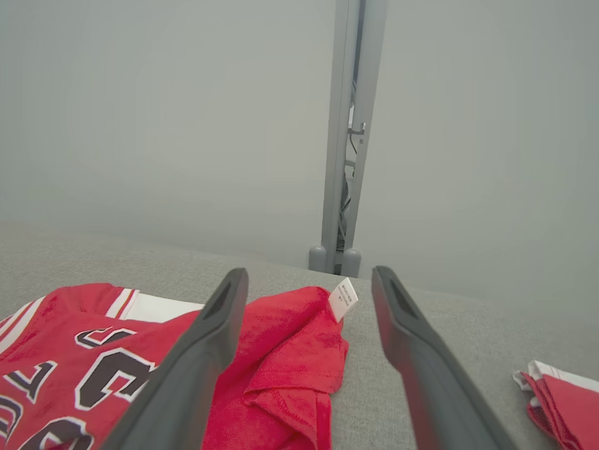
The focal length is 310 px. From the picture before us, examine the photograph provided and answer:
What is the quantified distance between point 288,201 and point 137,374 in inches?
18.89

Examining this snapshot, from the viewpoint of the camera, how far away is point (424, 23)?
44.9cm

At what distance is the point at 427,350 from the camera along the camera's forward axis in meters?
0.07

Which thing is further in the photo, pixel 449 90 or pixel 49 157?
pixel 49 157

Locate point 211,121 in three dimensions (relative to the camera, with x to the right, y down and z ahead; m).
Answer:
(-0.169, -0.197, 0.593)

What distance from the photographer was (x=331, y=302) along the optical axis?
26.4 cm

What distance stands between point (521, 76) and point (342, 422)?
521 millimetres

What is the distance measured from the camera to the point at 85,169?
70.8cm

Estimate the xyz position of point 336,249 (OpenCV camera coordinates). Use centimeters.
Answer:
(8.2, 5.5, 68.2)

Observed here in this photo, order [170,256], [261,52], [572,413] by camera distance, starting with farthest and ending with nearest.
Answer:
[261,52] > [170,256] > [572,413]

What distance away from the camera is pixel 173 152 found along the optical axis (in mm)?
641

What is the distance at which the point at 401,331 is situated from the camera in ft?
0.26

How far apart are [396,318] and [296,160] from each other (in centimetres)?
53.6

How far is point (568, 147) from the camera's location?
469 mm

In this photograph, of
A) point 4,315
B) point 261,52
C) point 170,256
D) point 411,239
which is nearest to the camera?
point 4,315

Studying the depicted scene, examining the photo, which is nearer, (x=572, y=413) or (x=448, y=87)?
(x=572, y=413)

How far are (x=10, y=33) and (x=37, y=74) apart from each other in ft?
0.27

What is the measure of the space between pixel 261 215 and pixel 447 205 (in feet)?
1.22

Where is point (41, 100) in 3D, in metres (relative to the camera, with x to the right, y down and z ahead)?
(-0.545, -0.262, 0.641)

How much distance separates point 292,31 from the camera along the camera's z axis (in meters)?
0.49

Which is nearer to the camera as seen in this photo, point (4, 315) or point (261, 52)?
point (4, 315)

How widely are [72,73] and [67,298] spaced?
1.786 feet

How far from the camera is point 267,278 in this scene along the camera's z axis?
378 millimetres
